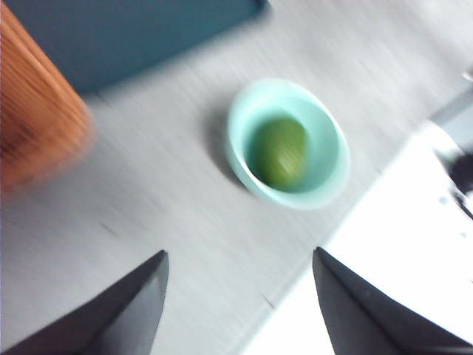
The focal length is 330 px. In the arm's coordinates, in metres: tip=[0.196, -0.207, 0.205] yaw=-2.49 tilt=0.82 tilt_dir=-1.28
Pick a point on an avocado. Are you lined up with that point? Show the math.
Avocado: at (281, 153)
Where the gripper would land if it went straight down: (167, 293)
Error right in the picture: about 0.088 m
Error up in the picture: about 0.122 m
Picture right, in the arm's axes = (cos(yaw), sin(yaw)) = (cos(-2.49), sin(-2.49)) = (-0.795, -0.606)
Picture up, in the arm's axes = (-sin(yaw), cos(yaw)) = (0.606, -0.795)
Move = error right * picture right + error up * picture up = 0.088 * (-0.795, -0.606) + 0.122 * (0.606, -0.795) = (0.004, -0.150) m
Goal = tip + move = (0.196, -0.207) + (0.004, -0.150) = (0.200, -0.357) m
Length of the move = sqrt(0.004^2 + (-0.150)^2) = 0.150 m
Lined up (within 0.02 m)? 0.150 >= 0.02, so no
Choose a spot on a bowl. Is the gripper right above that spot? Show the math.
Bowl: at (325, 158)
Where the gripper would land if it went straight down: (167, 293)
Error right in the picture: about 0.144 m
Error up in the picture: about 0.131 m
Picture right, in the arm's axes = (cos(yaw), sin(yaw)) = (cos(-2.49), sin(-2.49)) = (-0.795, -0.606)
Picture up, in the arm's axes = (-sin(yaw), cos(yaw)) = (0.606, -0.795)
Move = error right * picture right + error up * picture up = 0.144 * (-0.795, -0.606) + 0.131 * (0.606, -0.795) = (-0.035, -0.191) m
Goal = tip + move = (0.196, -0.207) + (-0.035, -0.191) = (0.161, -0.398) m
Length of the move = sqrt((-0.035)^2 + (-0.191)^2) = 0.194 m
Lined up (within 0.02 m)? 0.194 >= 0.02, so no
